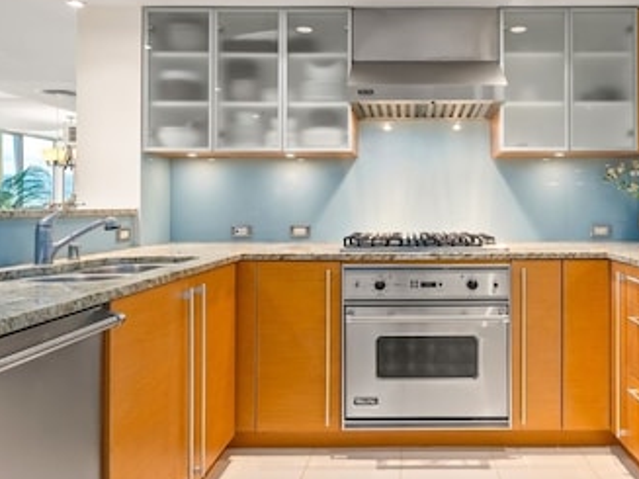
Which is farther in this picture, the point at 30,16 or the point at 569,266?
the point at 30,16

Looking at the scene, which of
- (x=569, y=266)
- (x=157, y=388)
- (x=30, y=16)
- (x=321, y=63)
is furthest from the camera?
(x=30, y=16)

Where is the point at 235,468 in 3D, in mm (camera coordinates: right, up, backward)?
(-346, -1018, -2702)

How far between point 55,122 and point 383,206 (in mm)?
6647

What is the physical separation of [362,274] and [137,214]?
4.32ft

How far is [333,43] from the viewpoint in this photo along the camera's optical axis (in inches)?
119

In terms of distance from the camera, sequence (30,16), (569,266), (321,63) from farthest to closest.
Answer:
1. (30,16)
2. (321,63)
3. (569,266)

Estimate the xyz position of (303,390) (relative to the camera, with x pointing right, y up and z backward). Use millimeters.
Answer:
(-48, -707, -2770)

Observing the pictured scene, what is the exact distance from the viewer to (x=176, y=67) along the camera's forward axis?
3207 millimetres

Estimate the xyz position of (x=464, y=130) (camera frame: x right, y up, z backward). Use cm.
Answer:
(88, 66, -325)

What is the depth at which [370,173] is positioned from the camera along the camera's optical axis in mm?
3361

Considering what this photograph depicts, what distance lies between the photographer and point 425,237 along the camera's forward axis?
2.98 meters

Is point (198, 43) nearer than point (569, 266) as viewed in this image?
No

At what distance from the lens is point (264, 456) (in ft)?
9.21

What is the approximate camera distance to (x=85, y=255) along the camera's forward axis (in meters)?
2.86

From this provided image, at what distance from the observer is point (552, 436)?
104 inches

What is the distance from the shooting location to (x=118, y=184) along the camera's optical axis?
10.7 feet

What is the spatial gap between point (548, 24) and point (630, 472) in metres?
2.26

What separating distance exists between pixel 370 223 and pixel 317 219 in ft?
1.05

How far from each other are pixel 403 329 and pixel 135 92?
6.32ft

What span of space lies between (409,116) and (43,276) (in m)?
2.00

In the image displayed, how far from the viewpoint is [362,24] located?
2.96m

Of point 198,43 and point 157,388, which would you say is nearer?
point 157,388
